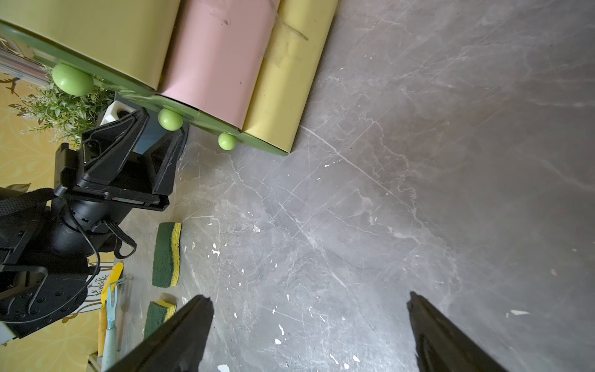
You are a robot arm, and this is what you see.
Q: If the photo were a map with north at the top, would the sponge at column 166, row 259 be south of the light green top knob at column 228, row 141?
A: Yes.
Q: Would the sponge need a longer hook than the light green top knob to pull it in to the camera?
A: Yes.
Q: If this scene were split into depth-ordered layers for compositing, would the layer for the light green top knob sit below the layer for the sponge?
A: No.
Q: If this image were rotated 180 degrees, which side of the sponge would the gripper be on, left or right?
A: Left.
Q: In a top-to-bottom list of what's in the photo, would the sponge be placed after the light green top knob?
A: Yes.
